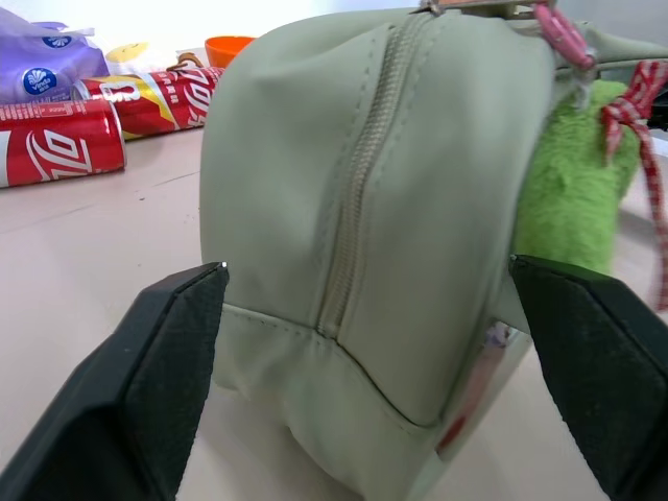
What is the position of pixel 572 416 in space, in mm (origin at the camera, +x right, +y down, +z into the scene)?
(45, 32, 77)

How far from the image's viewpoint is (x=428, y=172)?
9.6cm

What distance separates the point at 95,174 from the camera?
1.067 ft

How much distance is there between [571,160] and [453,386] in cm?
6.2

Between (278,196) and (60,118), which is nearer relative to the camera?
(278,196)

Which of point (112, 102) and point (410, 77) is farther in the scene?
point (112, 102)

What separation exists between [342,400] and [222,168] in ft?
0.249

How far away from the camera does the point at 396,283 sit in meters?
0.104

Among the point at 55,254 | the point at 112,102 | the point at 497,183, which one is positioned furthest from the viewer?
the point at 112,102

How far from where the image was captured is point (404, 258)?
102 millimetres

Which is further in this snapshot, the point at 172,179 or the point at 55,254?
the point at 172,179

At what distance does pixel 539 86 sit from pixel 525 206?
0.028 m

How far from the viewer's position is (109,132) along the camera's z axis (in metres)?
0.306

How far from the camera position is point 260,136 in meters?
0.111

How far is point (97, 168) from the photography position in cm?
31.4

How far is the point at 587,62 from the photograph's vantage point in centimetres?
9.7

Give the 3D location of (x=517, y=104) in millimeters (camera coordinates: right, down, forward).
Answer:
(42, -33, 95)

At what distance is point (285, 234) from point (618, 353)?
0.252ft

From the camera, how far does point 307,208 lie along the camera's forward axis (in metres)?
0.109

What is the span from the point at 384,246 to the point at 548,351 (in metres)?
0.043

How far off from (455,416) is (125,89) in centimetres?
37.3

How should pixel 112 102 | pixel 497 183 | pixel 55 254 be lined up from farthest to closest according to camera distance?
pixel 112 102 → pixel 55 254 → pixel 497 183

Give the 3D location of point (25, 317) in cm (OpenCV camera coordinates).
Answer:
(-15.4, 3.4, 20.4)
